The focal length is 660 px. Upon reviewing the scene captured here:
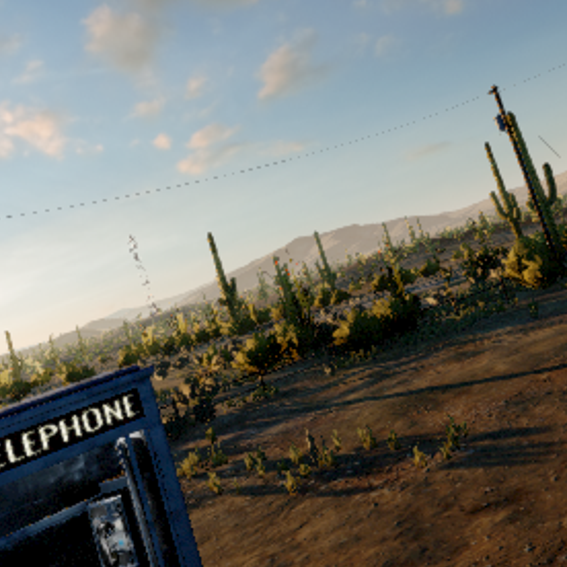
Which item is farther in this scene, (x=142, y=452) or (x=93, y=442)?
(x=142, y=452)

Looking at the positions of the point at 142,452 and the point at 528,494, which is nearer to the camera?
the point at 142,452

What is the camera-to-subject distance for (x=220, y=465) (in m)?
14.0

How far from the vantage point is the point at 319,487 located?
10.4 meters

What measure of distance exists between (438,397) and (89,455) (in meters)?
9.82

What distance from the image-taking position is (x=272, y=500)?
34.6ft

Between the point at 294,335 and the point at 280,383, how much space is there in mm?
5499

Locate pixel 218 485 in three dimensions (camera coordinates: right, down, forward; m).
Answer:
(-0.97, 3.29, 11.88)

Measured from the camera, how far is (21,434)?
3.55m

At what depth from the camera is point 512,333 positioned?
58.0 ft

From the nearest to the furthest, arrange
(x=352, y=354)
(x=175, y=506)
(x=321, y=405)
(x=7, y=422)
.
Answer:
(x=7, y=422) < (x=175, y=506) < (x=321, y=405) < (x=352, y=354)

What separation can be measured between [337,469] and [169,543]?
733 centimetres

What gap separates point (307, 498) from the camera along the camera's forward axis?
33.1 ft

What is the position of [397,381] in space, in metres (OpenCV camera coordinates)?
(2.92, 2.34, 16.54)

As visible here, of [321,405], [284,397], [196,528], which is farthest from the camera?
[284,397]

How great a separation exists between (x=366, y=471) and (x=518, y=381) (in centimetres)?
394

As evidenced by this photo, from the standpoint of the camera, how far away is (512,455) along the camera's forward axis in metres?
8.63

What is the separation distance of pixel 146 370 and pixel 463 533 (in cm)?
465

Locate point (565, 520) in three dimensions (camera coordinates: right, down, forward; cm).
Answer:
(274, 225, 638)

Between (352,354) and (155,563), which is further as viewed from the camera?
(352,354)

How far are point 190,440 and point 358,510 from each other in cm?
979

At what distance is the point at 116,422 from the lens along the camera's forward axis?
3.73 metres

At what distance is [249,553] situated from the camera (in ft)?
28.6
